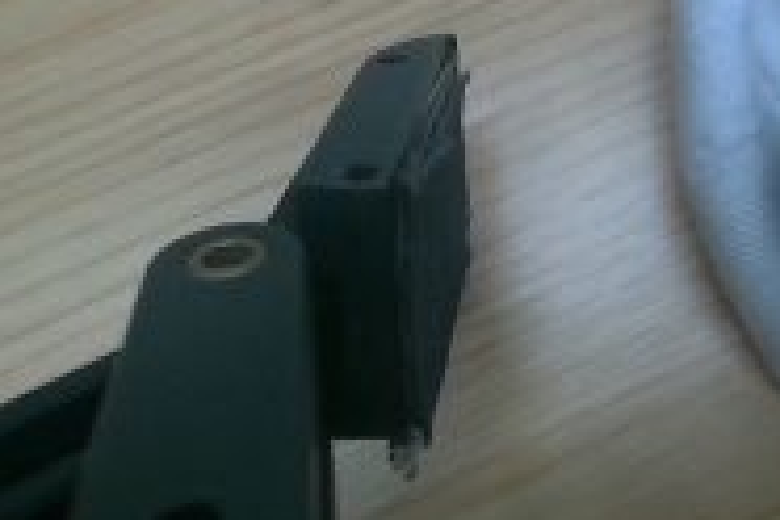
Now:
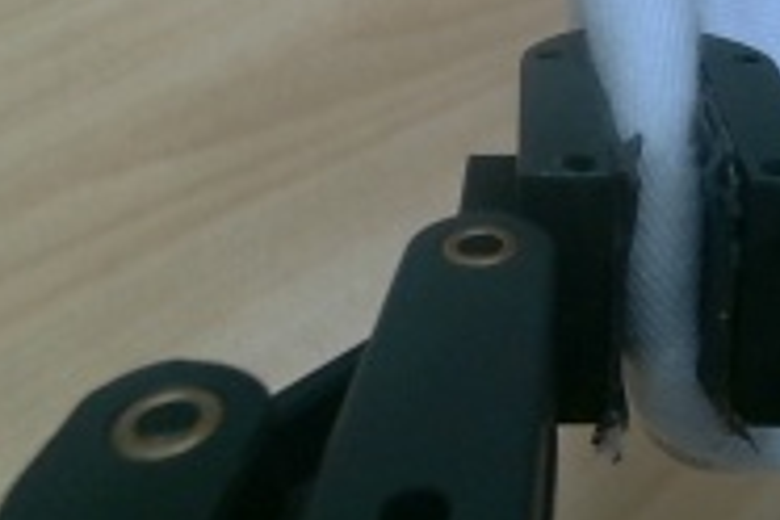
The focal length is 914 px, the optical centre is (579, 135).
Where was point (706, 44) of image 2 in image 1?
moved
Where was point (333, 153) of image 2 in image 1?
out of view
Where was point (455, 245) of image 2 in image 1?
on the gripper
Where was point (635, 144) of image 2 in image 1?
moved
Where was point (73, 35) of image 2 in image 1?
out of view
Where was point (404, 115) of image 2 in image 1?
out of view
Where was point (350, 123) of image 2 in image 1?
out of view
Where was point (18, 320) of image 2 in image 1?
out of view
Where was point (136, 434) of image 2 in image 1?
on the gripper
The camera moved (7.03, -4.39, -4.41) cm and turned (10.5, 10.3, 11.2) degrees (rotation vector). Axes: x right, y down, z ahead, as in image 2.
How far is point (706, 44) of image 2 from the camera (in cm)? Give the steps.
Match in image 1: it moved, so can't triangulate
Estimated depth: about 11.5 cm
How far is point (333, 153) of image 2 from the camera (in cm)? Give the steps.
Match in image 1: out of view, so can't triangulate
Estimated depth: about 19.5 cm
